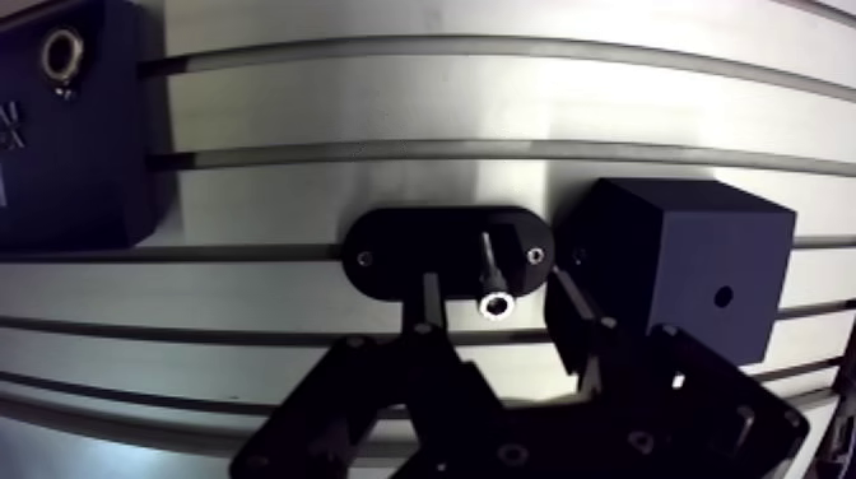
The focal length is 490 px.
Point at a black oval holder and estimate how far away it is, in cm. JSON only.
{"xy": [382, 249], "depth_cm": 22.9}
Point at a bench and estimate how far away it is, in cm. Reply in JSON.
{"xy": [382, 102], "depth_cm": 22.1}
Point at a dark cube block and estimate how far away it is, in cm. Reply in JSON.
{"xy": [682, 261], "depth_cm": 16.9}
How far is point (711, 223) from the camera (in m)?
0.165
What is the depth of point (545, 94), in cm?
21.9
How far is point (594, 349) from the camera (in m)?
0.125
